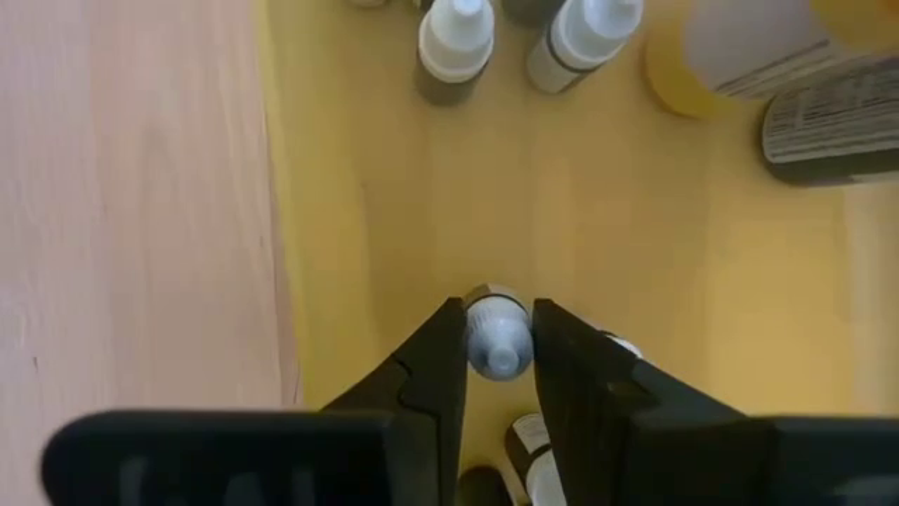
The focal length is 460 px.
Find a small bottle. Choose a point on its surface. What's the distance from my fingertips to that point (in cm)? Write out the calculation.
Where the fingertips would meet: at (495, 332), depth ≈ 10.9 cm
Small bottle: at (457, 23), depth ≈ 9.8 cm
Forward = object depth - fingertip depth = 9.8 - 10.9 = -1.1 cm
Right of the fingertips ≈ -0.9 cm
Down from the fingertips ≈ -6.9 cm
Total distance = sqrt(forward^2 + right^2 + down^2) = sqrt((-1.1)^2 + (-0.9)^2 + (-6.9)^2) = 7.0 cm
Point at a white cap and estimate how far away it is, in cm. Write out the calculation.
Position in the image: (594, 26)
Edge pixels: (552, 35), (631, 35)
Span in the image = 631 - 552 = 79 px
True span ≈ 2.0 cm
Depth = focal length * true span / span in the image = 460 * 2.0 / 79 = 11.6 cm
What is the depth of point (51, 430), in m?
0.129
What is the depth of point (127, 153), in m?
0.128
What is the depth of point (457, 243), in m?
0.143
